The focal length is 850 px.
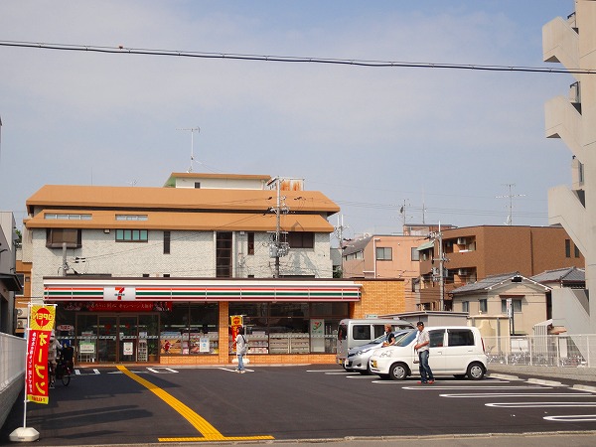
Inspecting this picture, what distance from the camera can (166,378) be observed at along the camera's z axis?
28.2 m

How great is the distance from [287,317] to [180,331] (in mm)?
5961

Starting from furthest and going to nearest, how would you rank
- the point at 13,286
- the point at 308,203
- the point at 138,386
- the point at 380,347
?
the point at 308,203
the point at 13,286
the point at 380,347
the point at 138,386

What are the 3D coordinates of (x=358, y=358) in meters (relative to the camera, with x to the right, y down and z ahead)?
(2.14, 4.80, 30.14)

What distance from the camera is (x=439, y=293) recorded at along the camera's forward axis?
7469cm

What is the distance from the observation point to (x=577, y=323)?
112ft

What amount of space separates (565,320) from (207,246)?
103 feet

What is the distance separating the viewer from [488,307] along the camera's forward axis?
2464 inches

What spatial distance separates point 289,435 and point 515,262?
201 ft

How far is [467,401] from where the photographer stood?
19109 mm

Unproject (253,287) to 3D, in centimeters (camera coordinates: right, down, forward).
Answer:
(-239, 347, 4578)

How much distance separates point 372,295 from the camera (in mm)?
48062

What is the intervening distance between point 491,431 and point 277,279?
32.3 meters

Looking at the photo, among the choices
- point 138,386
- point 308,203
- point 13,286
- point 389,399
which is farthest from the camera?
point 308,203

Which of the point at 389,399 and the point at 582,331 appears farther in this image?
the point at 582,331

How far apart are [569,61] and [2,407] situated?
27.3 meters

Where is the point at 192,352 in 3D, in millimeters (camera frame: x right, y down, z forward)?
(-5701, 6932, 45594)

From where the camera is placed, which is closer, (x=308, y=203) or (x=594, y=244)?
(x=594, y=244)

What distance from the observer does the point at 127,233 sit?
193ft

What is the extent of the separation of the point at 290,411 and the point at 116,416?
11.2 feet

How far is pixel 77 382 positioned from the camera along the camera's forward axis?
89.0ft

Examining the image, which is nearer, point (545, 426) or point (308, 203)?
point (545, 426)

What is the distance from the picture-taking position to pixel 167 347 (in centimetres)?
4534
